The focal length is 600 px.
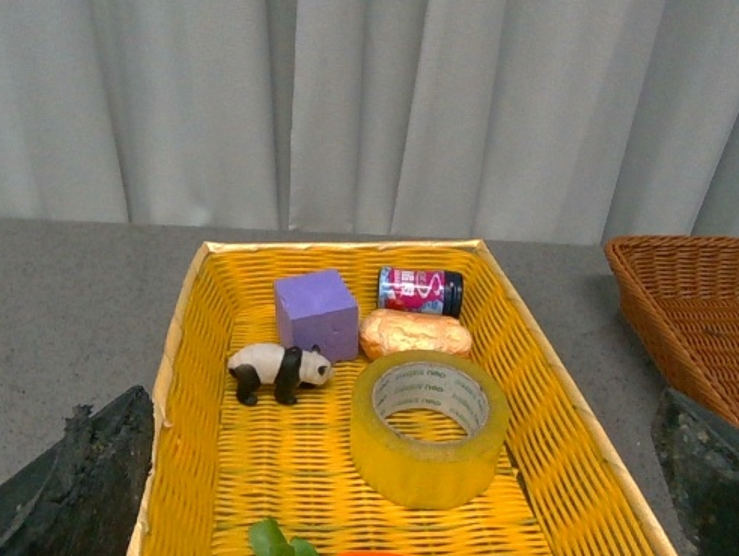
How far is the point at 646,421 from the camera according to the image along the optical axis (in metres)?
0.500

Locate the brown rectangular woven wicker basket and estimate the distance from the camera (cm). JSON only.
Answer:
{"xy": [718, 320], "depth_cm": 61.8}

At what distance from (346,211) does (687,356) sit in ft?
1.330

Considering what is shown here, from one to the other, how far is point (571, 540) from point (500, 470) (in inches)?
2.89

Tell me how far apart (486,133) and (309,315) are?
34.2cm

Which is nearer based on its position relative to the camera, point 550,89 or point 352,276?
point 352,276

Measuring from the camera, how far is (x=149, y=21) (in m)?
0.620

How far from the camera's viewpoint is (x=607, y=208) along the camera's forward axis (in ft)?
2.467

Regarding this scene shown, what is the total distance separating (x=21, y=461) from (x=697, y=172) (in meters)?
0.752

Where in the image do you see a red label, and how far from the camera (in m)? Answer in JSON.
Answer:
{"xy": [422, 290], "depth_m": 0.553}

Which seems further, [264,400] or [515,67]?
[515,67]

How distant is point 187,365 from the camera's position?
1.433 feet

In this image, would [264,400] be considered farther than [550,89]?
No

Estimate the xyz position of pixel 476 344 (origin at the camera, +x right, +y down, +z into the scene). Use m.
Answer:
(0.096, 0.060, 0.544)

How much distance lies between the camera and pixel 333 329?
494 millimetres

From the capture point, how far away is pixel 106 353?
20.49 inches

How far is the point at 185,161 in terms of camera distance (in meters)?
0.701

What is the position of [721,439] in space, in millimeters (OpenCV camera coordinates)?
(49, 23, 85)

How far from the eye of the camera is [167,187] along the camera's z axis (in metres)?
0.717
